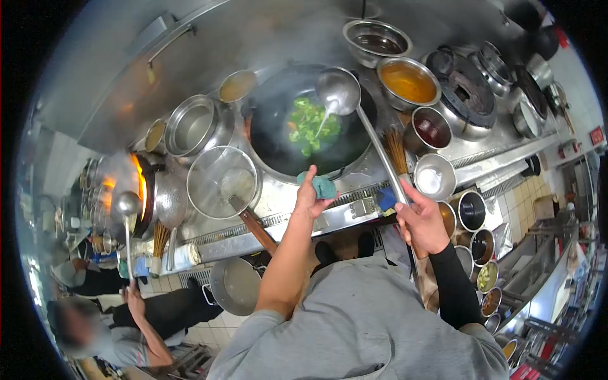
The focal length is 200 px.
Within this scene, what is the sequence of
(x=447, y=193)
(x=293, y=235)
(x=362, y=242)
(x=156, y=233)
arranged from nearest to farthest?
(x=293, y=235) < (x=447, y=193) < (x=156, y=233) < (x=362, y=242)

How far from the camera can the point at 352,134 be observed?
2.177 ft

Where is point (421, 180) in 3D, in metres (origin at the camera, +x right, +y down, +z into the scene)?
(0.425, -0.076, 0.688)

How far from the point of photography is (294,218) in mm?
472

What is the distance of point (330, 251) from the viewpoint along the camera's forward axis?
146.5cm

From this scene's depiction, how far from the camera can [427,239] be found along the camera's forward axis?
30.1 centimetres

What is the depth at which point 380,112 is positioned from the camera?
2.571 feet

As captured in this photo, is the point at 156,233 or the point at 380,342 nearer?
the point at 380,342

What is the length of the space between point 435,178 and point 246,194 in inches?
30.28

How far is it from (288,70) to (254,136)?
12.33 inches

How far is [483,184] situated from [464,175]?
338 millimetres

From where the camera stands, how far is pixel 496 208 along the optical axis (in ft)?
3.576

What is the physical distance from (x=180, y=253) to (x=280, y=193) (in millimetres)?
523

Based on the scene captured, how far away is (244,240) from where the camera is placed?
2.315 ft

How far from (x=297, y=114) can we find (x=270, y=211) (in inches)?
15.85

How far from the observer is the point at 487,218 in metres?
1.043

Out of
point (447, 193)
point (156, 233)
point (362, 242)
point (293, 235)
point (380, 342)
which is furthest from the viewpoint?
point (362, 242)

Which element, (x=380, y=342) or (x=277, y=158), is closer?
(x=380, y=342)

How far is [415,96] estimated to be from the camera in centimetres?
67.3

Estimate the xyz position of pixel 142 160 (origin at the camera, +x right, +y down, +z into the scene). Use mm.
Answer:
(-971, -222, 771)

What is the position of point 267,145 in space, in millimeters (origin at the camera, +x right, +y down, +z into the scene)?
(-164, -191, 662)

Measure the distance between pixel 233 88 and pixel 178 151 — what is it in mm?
416
